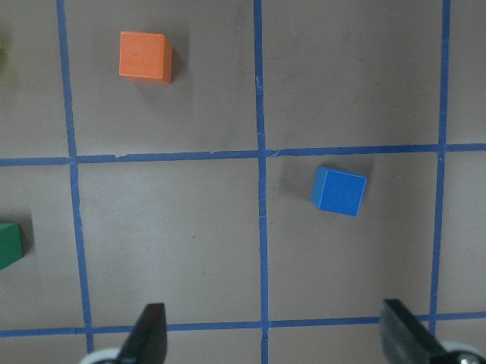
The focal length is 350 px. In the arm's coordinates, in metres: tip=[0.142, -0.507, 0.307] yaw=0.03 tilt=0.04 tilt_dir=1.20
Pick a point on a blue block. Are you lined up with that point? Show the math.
Blue block: pixel (338, 191)
Going straight down, the gripper lands at: (250, 208)
Error right in the picture ≈ 0.103 m
Error up in the picture ≈ 0.027 m
Picture right, in the arm's axes = (cos(yaw), sin(yaw)) = (cos(0.03), sin(0.03)) = (1.000, 0.030)
Picture up, in the arm's axes = (-sin(yaw), cos(yaw)) = (-0.030, 1.000)
Move = error right × picture right + error up × picture up = 0.103 × (1.000, 0.030) + 0.027 × (-0.030, 1.000) = (0.102, 0.030) m
Goal = tip + move = (0.142, -0.507) + (0.102, 0.030) = (0.244, -0.477) m
Distance to move = √(0.102² + 0.030²) = 0.106 m
Lined up (within 0.02 m)? 0.106 ≥ 0.02, so no
